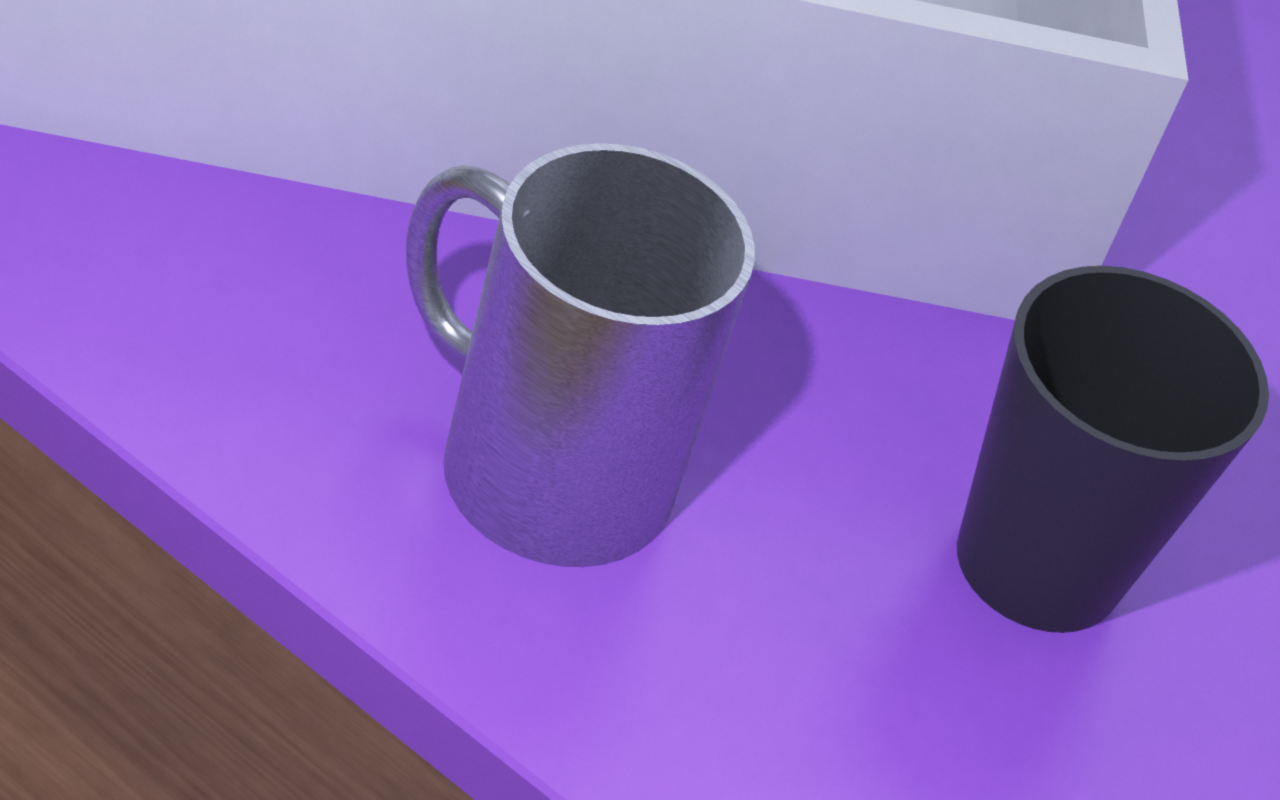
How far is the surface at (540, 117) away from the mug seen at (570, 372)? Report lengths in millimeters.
roughly 156 mm
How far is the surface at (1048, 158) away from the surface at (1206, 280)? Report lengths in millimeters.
roughly 125 mm
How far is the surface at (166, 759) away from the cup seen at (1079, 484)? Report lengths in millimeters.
roughly 998 mm
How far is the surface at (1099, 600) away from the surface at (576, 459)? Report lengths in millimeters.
roughly 179 mm
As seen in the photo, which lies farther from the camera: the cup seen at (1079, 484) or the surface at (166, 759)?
the surface at (166, 759)
